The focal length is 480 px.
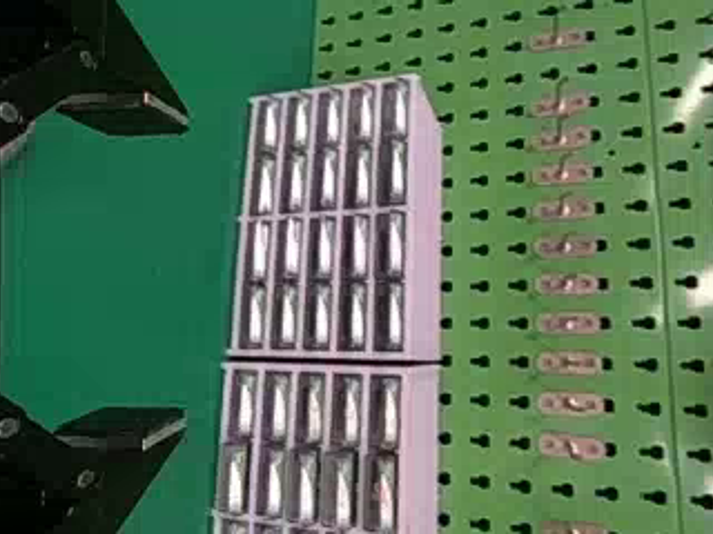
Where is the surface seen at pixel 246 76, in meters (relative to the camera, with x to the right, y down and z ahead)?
(-0.139, -0.244, 0.632)

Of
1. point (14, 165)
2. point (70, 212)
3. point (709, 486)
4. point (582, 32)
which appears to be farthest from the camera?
point (582, 32)

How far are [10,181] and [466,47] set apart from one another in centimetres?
59.0

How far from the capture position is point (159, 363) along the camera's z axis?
1.616 feet

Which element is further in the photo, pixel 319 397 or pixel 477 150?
pixel 477 150

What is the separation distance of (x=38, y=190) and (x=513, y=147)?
1.767 feet

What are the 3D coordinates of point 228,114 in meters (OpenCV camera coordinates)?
(-0.153, -0.185, 0.601)

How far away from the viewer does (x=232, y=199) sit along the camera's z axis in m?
0.605

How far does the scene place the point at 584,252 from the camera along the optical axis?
587 millimetres

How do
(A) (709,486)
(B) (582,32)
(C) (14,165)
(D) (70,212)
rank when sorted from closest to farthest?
(C) (14,165)
(D) (70,212)
(A) (709,486)
(B) (582,32)

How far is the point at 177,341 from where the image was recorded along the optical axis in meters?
0.515

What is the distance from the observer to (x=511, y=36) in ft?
2.229

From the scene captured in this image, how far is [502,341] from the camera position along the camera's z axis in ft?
1.990

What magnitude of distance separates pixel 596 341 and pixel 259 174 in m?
0.462

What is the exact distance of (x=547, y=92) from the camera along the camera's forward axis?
2.114 ft

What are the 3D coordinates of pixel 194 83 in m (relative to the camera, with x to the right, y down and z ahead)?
(-0.176, -0.203, 0.550)

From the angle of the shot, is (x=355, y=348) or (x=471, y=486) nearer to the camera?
(x=355, y=348)

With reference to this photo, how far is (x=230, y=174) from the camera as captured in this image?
1.970ft

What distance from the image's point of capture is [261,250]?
58.5 cm

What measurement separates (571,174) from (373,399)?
38.8cm

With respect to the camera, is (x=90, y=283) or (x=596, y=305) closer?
(x=90, y=283)

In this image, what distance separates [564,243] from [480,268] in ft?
0.372

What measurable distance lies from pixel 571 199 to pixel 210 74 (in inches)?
18.41
